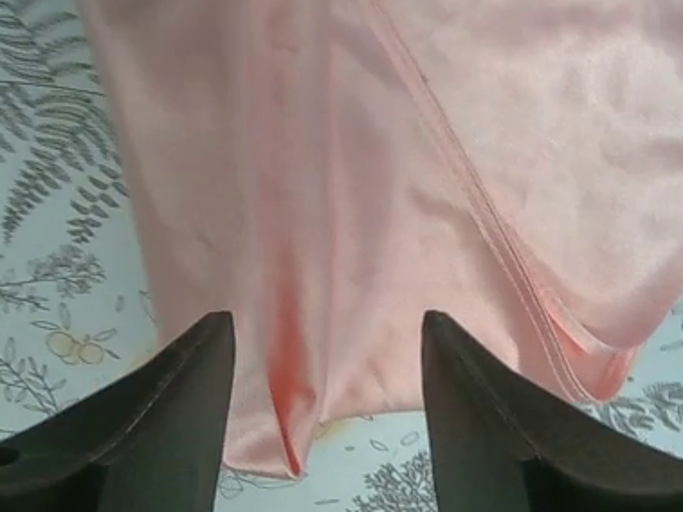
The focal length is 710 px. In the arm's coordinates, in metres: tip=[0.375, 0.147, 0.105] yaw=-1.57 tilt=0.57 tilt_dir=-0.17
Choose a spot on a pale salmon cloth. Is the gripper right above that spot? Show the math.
Pale salmon cloth: at (478, 65)
Going straight down, the gripper lands at: (300, 214)
Gap right in the picture ~ 0.057 m
Gap up in the picture ~ 0.047 m
Picture right, in the arm's axes = (cos(yaw), sin(yaw)) = (cos(-1.57), sin(-1.57)) = (0.001, -1.000)
Picture up, in the arm's axes = (-sin(yaw), cos(yaw)) = (1.000, 0.001)
Move = gap right * picture right + gap up * picture up = 0.057 * (0.001, -1.000) + 0.047 * (1.000, 0.001) = (0.047, -0.057) m
New position = tip + move = (0.375, 0.147) + (0.047, -0.057) = (0.422, 0.090) m
Distance to move = sqrt(0.047**2 + (-0.057)**2) = 0.074 m
Lined up (within 0.02 m)? 0.074 >= 0.02, so no
